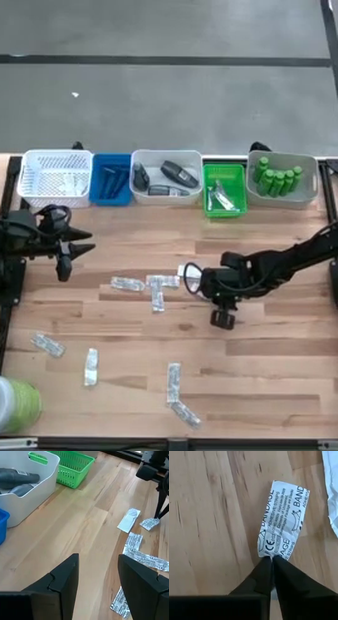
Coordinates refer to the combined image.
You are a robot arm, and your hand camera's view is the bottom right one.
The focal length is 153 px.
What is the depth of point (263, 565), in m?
0.085
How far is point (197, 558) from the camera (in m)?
0.083
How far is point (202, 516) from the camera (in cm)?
8.2
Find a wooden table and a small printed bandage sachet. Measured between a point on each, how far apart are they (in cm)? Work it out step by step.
Wooden table: pixel (177, 521), depth: about 8.3 cm
Small printed bandage sachet: pixel (282, 520), depth: about 8.2 cm
Offset across the image: about 5.8 cm
Depth offset = 8.3 - 8.2 = 0.1 cm
Straight-line distance = sqrt(offset across the image^2 + depth offset^2) = sqrt(5.8^2 + 0.1^2) = 5.8 cm
